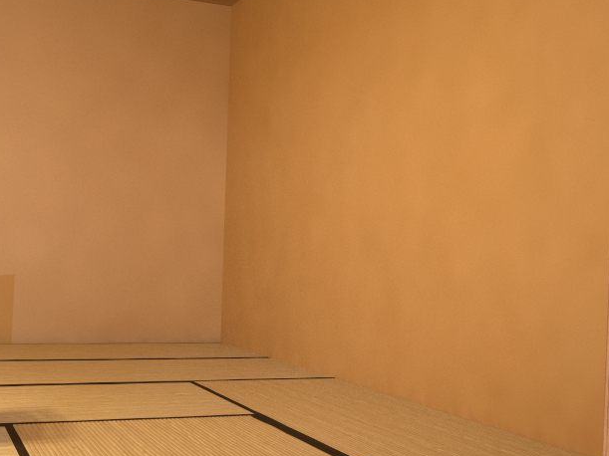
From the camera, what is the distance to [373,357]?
173 inches

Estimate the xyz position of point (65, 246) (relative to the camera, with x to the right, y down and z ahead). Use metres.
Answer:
(-1.66, 0.13, 6.10)

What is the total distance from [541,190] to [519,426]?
888 mm

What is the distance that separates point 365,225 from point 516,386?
1422 mm

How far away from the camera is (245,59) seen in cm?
630

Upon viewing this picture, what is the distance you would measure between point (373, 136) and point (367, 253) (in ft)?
1.93

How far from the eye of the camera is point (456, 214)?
3.79m

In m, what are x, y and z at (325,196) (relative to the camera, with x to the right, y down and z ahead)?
(0.12, -0.17, 4.99)

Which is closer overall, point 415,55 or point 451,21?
point 451,21

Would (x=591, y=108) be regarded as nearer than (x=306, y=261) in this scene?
Yes

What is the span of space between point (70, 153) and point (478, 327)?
11.7ft

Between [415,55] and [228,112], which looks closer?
[415,55]

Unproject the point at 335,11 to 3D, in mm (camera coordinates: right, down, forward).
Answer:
(169, -1199, 4984)

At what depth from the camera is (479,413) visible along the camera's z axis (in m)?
3.56

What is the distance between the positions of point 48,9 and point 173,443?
4.09m

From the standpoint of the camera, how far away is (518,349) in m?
3.36

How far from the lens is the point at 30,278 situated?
600 cm

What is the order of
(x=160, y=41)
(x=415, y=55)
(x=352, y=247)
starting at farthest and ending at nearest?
(x=160, y=41) > (x=352, y=247) > (x=415, y=55)

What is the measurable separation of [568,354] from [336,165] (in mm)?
2081

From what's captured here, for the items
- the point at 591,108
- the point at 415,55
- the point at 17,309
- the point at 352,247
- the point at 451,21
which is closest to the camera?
the point at 591,108

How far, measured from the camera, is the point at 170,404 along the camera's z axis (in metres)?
3.68

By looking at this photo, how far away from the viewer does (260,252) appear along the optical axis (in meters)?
5.87

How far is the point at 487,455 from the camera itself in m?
2.93
